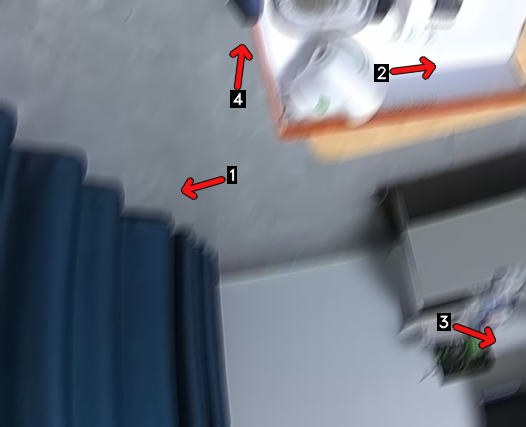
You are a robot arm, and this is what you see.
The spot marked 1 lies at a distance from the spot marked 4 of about 24 inches.
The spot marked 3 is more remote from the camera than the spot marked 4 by 25 inches.
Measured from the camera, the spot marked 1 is 53 inches away.
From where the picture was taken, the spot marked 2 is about 14 inches away.
